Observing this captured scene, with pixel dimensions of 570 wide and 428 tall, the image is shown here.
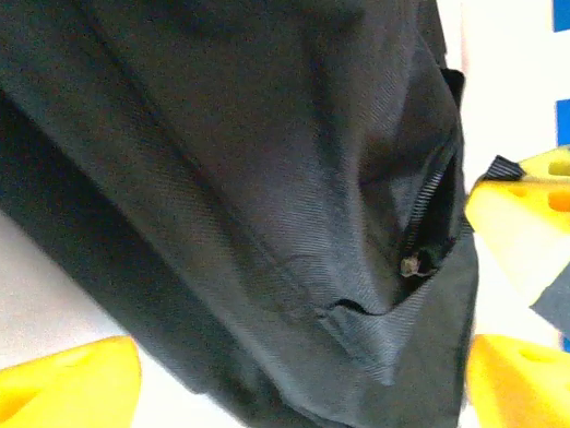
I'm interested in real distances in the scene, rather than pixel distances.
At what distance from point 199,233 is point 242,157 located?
0.087 feet

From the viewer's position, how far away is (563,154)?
0.147 m

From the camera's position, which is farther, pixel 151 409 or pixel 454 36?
pixel 454 36

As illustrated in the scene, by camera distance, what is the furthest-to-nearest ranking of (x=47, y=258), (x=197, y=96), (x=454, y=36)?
(x=454, y=36)
(x=47, y=258)
(x=197, y=96)

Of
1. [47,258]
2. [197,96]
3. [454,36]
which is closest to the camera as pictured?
[197,96]

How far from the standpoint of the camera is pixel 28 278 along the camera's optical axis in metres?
0.154

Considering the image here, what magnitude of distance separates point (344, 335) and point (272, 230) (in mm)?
61

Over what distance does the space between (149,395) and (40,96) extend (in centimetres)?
14.2

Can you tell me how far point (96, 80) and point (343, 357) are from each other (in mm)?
145

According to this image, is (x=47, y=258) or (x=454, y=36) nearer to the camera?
(x=47, y=258)

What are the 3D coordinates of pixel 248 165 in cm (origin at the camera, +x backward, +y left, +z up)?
(-13.4, 1.1, 1.5)

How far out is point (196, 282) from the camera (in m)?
0.133

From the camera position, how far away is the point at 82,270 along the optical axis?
15.4 cm

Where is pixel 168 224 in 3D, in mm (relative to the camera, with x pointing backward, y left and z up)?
(-124, 33, -3)

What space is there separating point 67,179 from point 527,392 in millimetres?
139

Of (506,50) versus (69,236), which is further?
(506,50)

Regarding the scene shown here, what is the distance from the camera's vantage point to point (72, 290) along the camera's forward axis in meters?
0.167

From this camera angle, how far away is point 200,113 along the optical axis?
123 mm

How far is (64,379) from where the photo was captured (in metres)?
0.074

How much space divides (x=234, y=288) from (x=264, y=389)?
0.323 feet

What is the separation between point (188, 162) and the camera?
0.409 feet

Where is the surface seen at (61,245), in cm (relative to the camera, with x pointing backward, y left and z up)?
(-14.7, 7.6, -1.0)

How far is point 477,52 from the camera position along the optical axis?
0.717 meters
